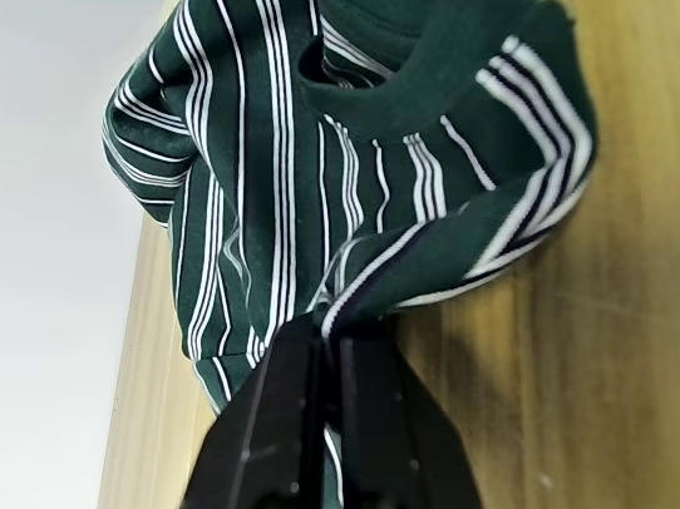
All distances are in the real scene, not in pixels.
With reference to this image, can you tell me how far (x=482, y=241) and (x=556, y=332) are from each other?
0.028 meters

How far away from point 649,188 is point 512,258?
0.098ft

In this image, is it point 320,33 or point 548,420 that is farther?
point 320,33

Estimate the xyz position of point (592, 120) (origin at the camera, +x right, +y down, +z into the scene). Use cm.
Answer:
(5.5, -2.9, 8.6)

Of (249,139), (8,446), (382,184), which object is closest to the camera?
(382,184)

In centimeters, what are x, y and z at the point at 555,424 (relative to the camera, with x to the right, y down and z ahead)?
(4.9, 3.9, 8.7)

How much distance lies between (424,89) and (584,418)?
0.087 m

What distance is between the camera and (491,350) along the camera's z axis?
100 millimetres

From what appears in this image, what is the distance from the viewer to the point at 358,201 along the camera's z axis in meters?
0.125

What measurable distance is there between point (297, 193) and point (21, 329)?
60.0 cm

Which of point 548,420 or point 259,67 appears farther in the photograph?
point 259,67

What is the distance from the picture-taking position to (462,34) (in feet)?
0.315

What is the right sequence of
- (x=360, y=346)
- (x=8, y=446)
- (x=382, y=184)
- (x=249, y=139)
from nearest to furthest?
(x=360, y=346), (x=382, y=184), (x=249, y=139), (x=8, y=446)

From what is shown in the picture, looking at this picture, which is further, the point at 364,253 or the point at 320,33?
the point at 320,33

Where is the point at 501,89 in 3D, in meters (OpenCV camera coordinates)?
(0.038, -0.039, 0.093)

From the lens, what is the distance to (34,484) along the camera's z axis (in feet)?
1.635

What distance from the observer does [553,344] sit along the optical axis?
90 mm

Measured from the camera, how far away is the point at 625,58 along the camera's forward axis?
89 mm

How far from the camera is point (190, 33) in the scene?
0.600 ft

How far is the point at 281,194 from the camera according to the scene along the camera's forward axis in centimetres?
15.3

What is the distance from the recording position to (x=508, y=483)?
92mm

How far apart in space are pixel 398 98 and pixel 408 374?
0.077 metres

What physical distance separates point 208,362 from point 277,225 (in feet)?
0.297
